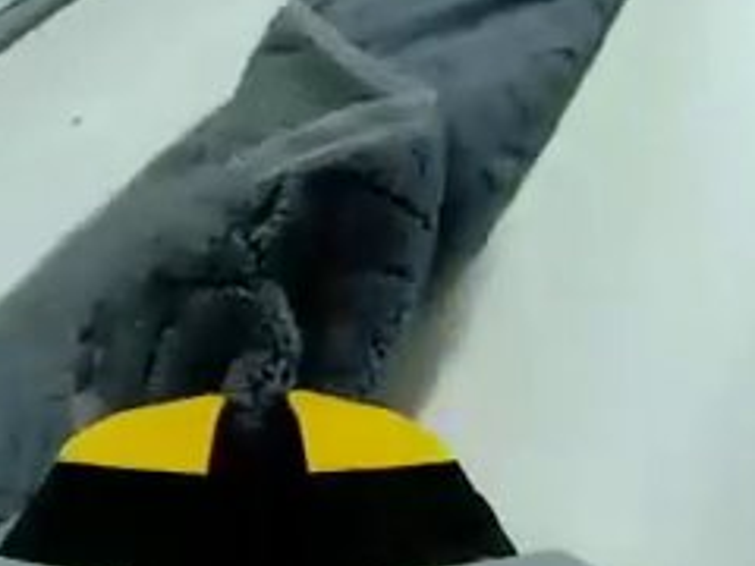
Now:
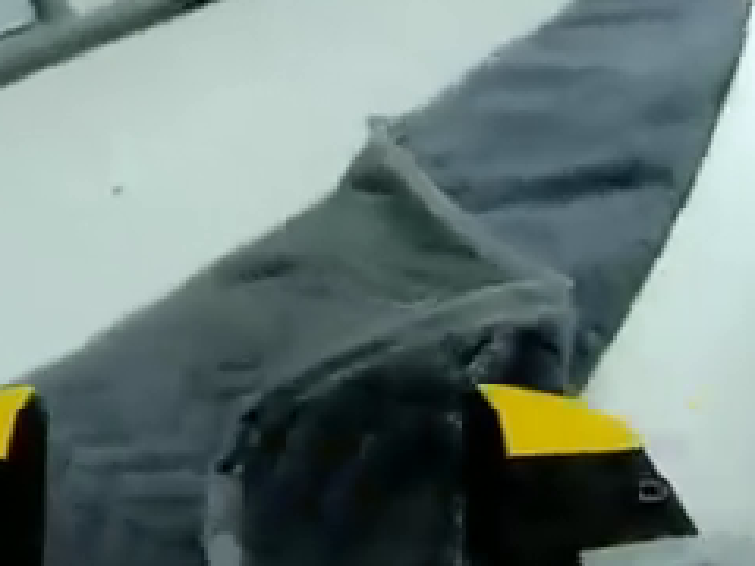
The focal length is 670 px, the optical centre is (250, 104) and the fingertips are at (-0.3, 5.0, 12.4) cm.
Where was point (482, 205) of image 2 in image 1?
[394, 47]
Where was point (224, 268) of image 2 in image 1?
[159, 164]
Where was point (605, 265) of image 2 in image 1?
[519, 82]
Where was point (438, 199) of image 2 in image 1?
[345, 49]
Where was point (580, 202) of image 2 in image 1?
[488, 24]
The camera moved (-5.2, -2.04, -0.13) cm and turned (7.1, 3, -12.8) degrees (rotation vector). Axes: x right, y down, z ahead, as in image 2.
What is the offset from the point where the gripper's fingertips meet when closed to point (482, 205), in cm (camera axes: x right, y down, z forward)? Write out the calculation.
Same point in image 1: (394, 47)
Lens distortion: too large to triangulate
Depth ≈ 26.1 cm
Right of the camera ≈ 9.5 cm
Down from the camera ≈ 4.1 cm
From the fingertips = (right, down, depth) − fingertips = (9.5, 4.1, 26.1) − (-0.3, 5.0, 12.4) = (9.8, -0.9, 13.7) cm
Between the fingers? no
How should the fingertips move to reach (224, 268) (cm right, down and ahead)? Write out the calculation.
Same point in image 1: (159, 164)
Lens distortion: small
With the camera's turn undone = (159, 164) rotated by (-7.1, -3, 12.8) degrees = (101, 223)
Disparity in x = 101 − 224 = -123 px
Pixels from centre = 101 − 250 = -149 px
Depth = (focal length × move right − pixels from centre × move ahead) ÷ disparity = (670 × (-5.2) − (-149) × (-0.13)) ÷ (-123) = (-3484 − 19.37) ÷ (-123) = -3503.37 ÷ (-123) = 28.5 cm
Right of the camera = (x − centre x) × depth ÷ focal length = (224 − 250) × 28.5 ÷ 670 = -1.1 cm
Down from the camera = (y − centre y) × depth ÷ focal length = (268 − 104) × 28.5 ÷ 670 = 7.0 cm
From the fingertips = (right, down, depth) − fingertips = (-1.1, 7.0, 28.5) − (-0.3, 5.0, 12.4) = (-0.8, 2.0, 16.1) cm
Between the fingers? no
